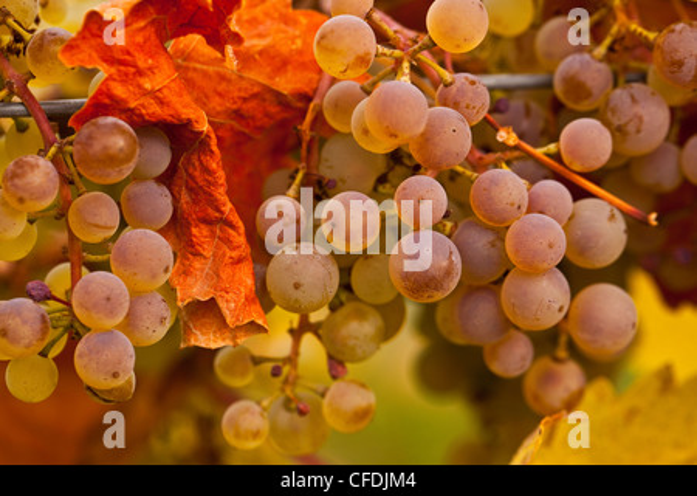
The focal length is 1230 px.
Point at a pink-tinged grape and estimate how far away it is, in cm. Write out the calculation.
Pixel: (603, 321)
Edge pixels: (601, 358), (603, 282)
Span in pixels = sqrt((603 - 601)**2 + (358 - 282)**2) = 76 px
True span ~ 1.5 cm
Depth = focal length * true span / span in pixels = 1230 * 1.5 / 76 = 24.3 cm
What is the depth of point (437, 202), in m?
0.220
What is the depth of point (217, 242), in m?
0.228
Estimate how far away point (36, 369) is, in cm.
22.2
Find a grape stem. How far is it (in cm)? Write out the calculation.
Pixel: (569, 174)
Edge pixels: (485, 120), (655, 225)
Span in pixels = sqrt((655 - 485)**2 + (225 - 120)**2) = 200 px
True span ~ 3.8 cm
Depth = focal length * true span / span in pixels = 1230 * 3.8 / 200 = 23.4 cm
